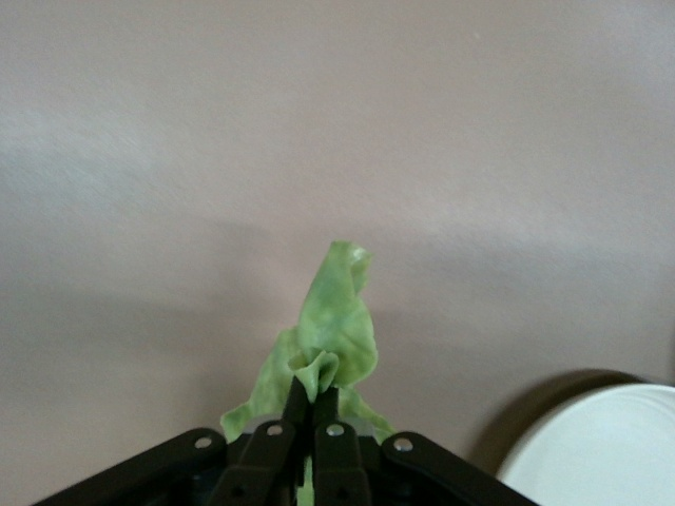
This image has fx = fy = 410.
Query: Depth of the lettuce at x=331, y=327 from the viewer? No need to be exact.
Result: 0.15 metres
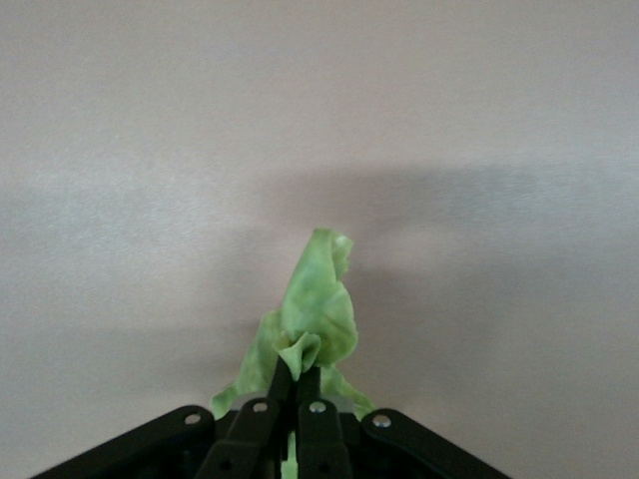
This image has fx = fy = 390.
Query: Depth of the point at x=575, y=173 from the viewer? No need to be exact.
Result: 0.21 metres
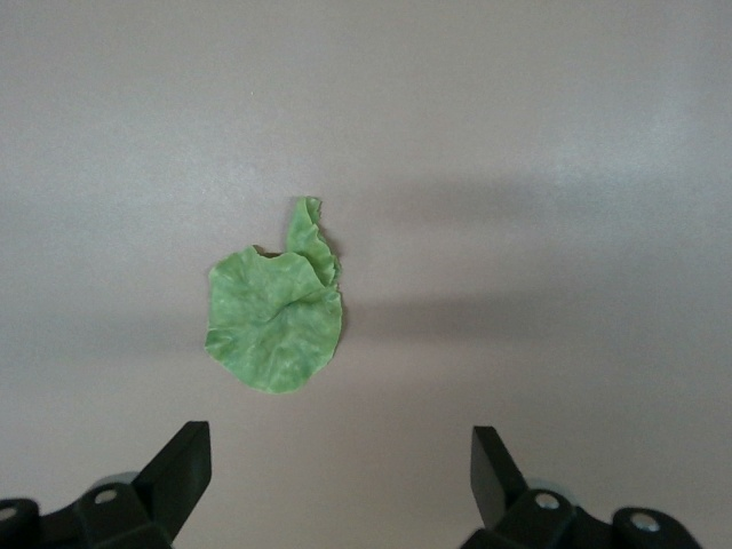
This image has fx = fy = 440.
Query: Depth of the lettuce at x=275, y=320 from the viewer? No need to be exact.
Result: 0.34 metres
